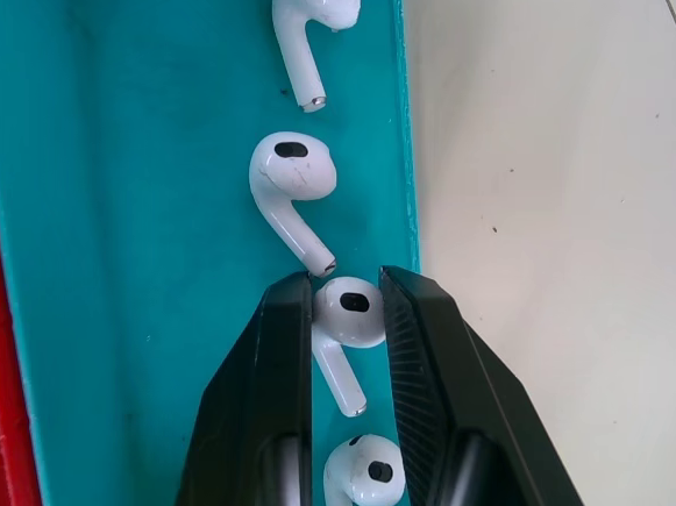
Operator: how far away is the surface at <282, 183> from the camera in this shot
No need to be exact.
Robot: Maybe 4 in.
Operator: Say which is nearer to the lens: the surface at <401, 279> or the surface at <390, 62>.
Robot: The surface at <401, 279> is in front.
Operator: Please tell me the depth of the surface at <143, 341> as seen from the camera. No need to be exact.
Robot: The surface at <143, 341> sits about 4 in away.
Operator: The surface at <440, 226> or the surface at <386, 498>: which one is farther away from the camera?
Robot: Looks like the surface at <440, 226>.
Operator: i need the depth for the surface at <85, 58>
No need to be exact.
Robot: I'd estimate 4 in.
